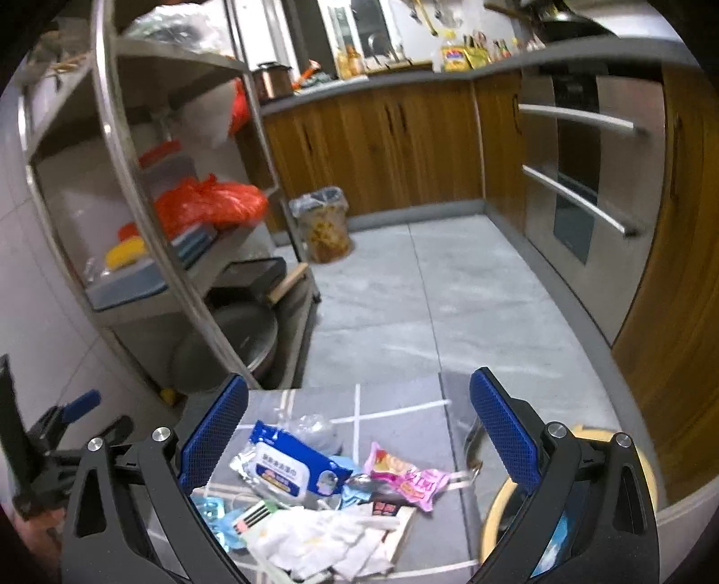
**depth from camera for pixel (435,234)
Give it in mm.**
About 1314 mm.

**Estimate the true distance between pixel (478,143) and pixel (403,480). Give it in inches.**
approx 56.2 in

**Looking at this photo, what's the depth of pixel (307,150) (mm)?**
Somewhere near 1223 mm.

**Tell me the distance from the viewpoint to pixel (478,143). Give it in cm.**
I'd say 114.4 cm.

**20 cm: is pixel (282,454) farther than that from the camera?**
Yes

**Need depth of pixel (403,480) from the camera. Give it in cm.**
Close to 26.8 cm.

